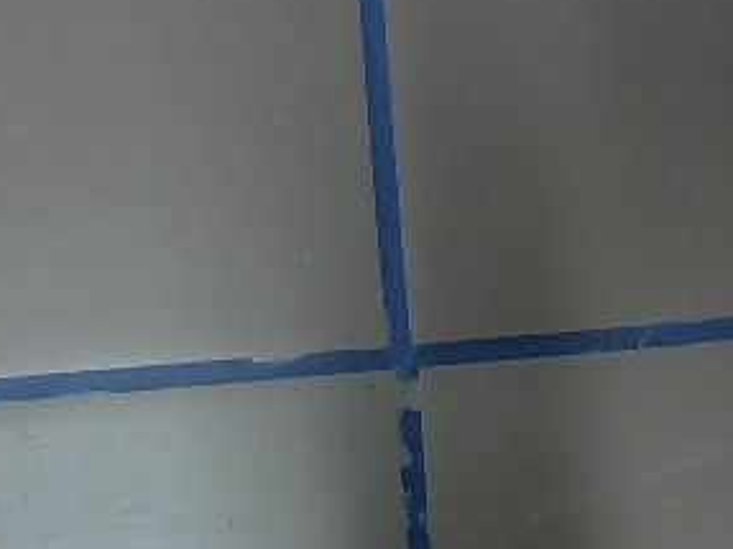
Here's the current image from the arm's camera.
* **the spot at pixel (519, 151) camera range:** 50.3 cm
* **true distance the spot at pixel (491, 185) to the spot at pixel (519, 151):** 1.8 cm
* **sensor-to-spot at pixel (558, 397) distance:** 50.3 cm
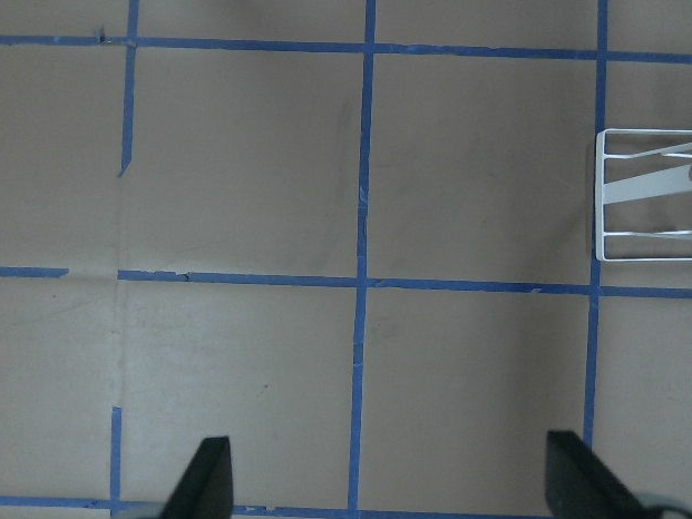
* **the spot at pixel (580, 40) camera range:** 52.3 cm
* **true distance the spot at pixel (250, 283) to the spot at pixel (580, 40):** 41.6 cm
* **sensor-to-spot at pixel (437, 509) distance:** 53.2 cm
